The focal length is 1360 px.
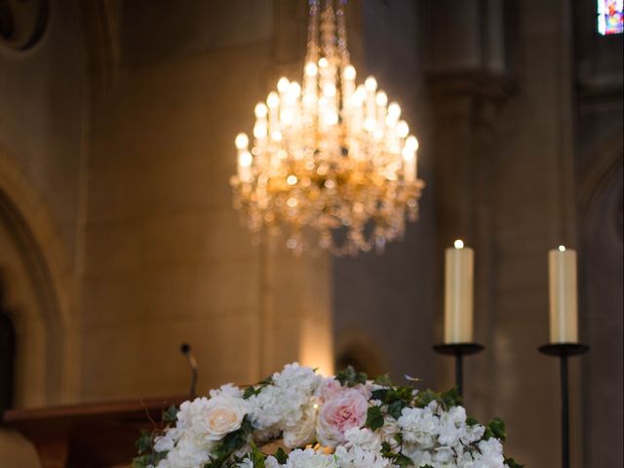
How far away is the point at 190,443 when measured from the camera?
300cm

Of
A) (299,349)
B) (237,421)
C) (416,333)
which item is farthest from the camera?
(416,333)

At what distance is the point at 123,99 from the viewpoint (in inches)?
428

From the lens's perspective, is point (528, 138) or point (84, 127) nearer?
point (84, 127)

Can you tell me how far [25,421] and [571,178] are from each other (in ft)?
29.2

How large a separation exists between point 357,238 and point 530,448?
3.78 m

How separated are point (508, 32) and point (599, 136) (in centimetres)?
140

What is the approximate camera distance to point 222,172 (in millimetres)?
10375

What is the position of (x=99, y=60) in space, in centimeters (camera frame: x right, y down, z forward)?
(-169, -138, 1085)

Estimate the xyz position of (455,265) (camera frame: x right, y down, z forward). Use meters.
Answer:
(0.44, 0.10, 4.18)

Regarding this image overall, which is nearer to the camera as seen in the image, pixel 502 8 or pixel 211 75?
pixel 211 75

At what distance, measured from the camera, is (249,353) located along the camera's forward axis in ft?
32.3

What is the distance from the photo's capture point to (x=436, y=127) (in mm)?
13523

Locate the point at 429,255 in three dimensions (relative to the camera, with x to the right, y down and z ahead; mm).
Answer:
(1138, 213, 13180)

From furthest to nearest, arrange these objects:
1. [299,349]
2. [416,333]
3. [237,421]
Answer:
[416,333] → [299,349] → [237,421]

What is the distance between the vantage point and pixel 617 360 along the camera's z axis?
13141mm

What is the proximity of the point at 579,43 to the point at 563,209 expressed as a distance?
1.87m

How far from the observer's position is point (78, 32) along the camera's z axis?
10.9m

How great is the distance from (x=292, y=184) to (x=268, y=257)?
2.79 feet

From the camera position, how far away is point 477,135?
1360 cm

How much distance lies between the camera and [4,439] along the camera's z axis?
9.46 metres

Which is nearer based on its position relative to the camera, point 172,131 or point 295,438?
point 295,438

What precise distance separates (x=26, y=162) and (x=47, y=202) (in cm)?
39
